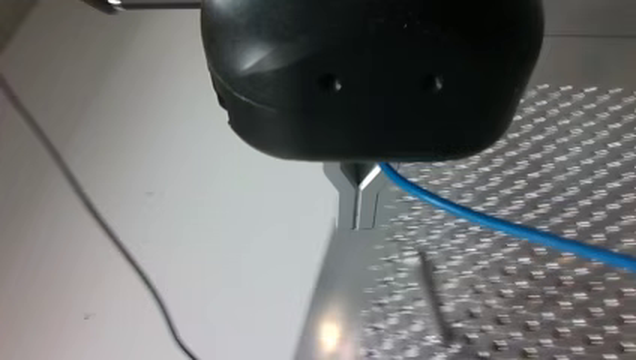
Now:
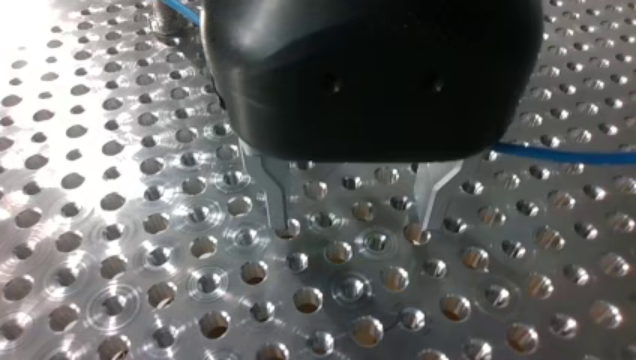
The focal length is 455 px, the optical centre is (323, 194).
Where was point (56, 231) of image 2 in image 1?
out of view
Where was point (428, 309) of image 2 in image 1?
out of view
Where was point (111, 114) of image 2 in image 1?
out of view
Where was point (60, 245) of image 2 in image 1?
out of view
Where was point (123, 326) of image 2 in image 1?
out of view
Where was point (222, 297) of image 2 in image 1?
out of view
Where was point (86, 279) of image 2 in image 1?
out of view
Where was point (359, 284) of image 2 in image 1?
out of view
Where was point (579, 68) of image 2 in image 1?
out of view
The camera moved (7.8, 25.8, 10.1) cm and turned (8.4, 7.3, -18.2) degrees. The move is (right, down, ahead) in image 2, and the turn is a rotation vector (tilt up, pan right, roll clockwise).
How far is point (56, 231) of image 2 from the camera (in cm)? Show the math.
Same point in image 1: out of view, so can't triangulate
Depth: about 15.5 cm
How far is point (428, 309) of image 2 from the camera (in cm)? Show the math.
Same point in image 1: out of view, so can't triangulate
Depth: about 13.8 cm
